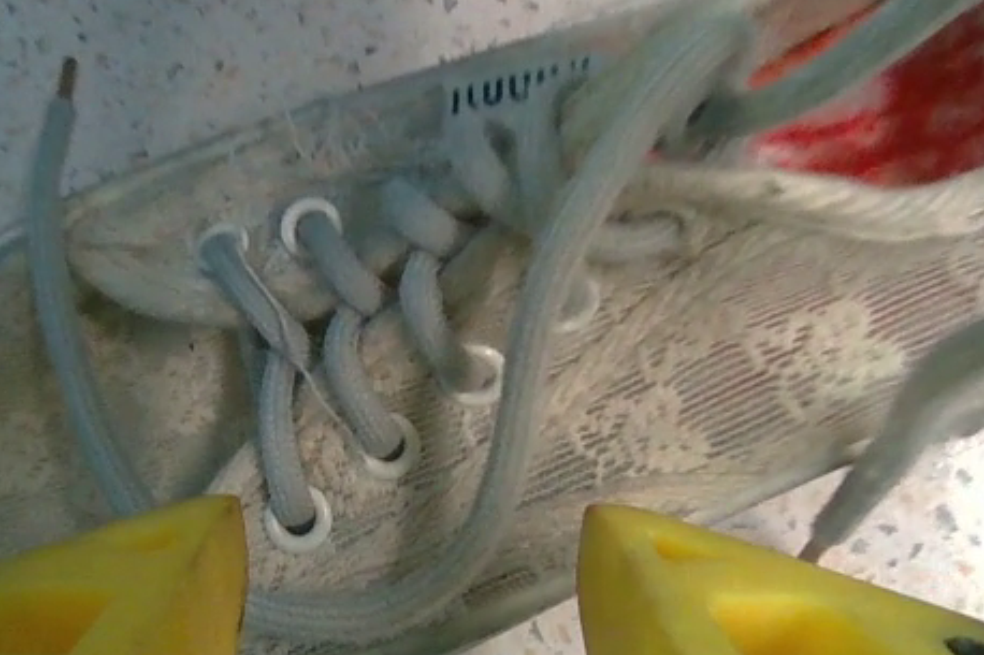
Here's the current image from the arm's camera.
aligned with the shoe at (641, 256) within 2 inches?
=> Yes
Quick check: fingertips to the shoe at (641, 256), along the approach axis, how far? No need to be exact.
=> 1 inch ahead.
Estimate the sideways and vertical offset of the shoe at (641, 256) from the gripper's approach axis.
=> Go 1.1 inches to the right and 1.0 inches up.
